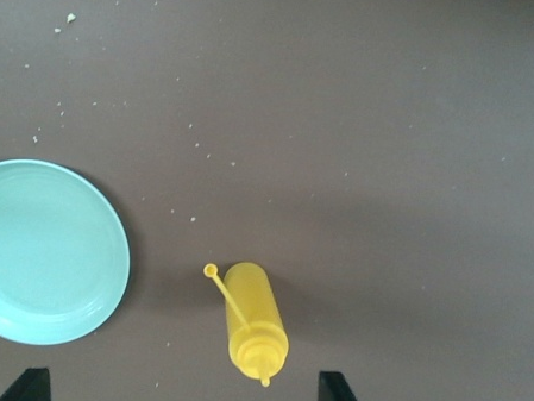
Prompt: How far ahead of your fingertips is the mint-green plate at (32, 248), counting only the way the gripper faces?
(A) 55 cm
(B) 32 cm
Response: (B) 32 cm

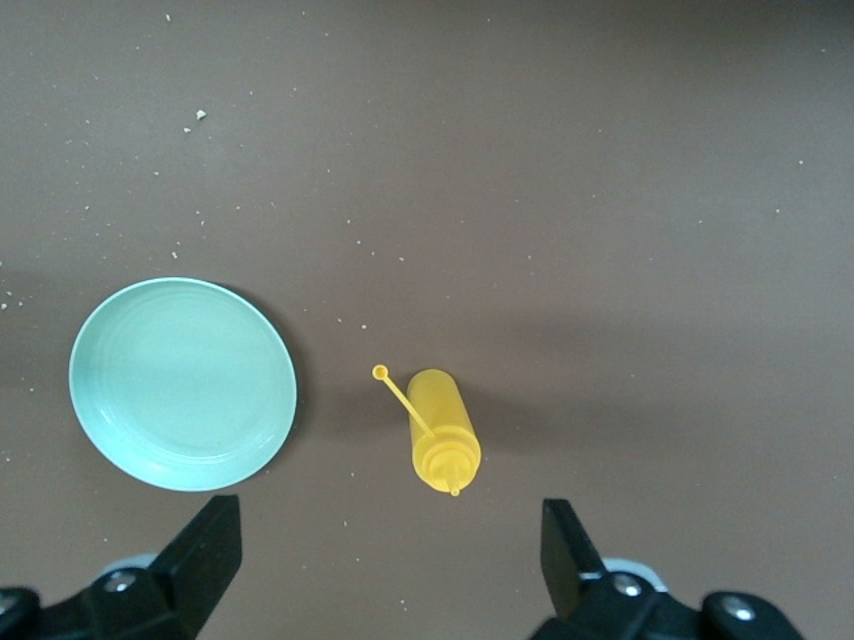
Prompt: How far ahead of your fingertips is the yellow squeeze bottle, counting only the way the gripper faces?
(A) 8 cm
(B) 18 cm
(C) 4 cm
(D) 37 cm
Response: (B) 18 cm

